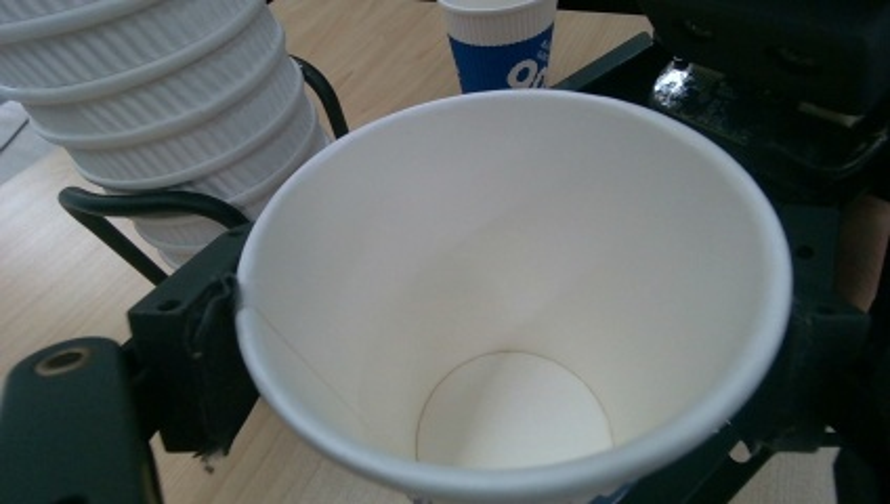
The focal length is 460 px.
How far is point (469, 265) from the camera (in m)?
0.124
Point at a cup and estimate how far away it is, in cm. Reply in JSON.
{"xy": [515, 292], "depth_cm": 13.0}
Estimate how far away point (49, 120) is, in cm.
12.1
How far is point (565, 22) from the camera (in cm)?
43.3
